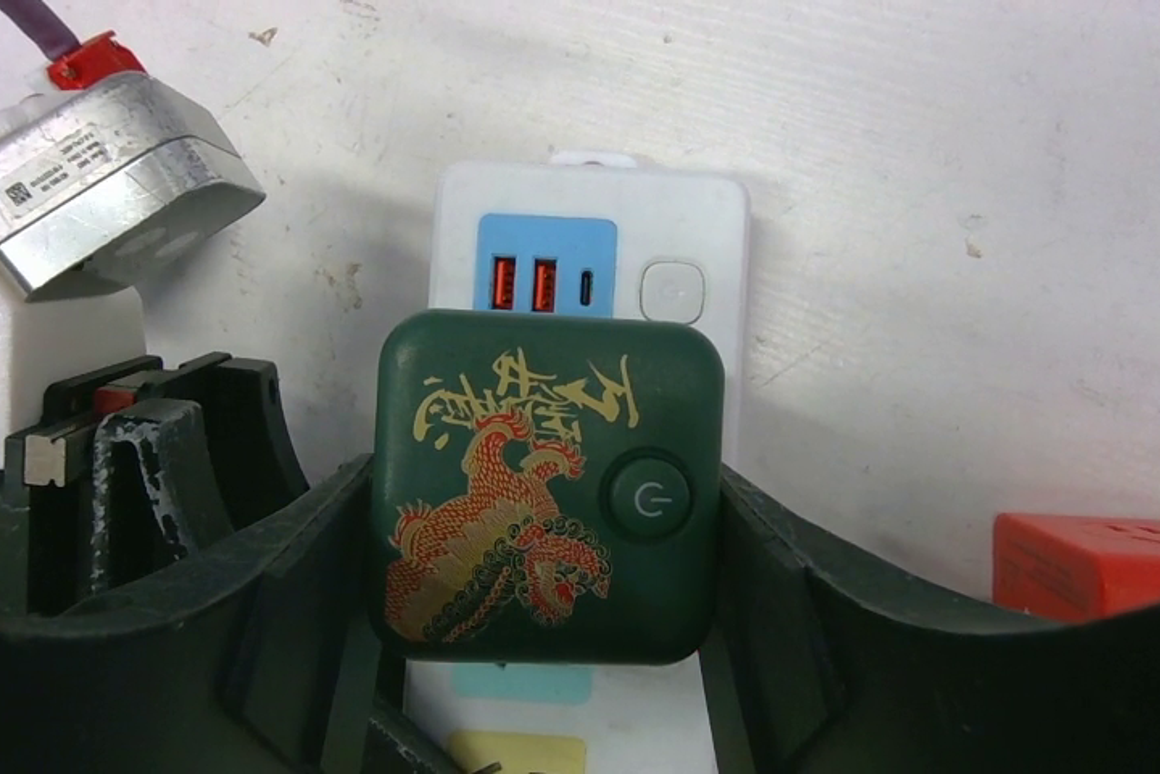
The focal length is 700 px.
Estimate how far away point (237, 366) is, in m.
0.183
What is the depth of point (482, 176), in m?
0.188
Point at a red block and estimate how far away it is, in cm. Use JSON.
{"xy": [1088, 568], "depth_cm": 12.6}
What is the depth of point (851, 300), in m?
0.189
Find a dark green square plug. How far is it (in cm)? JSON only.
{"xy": [546, 431], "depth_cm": 10.8}
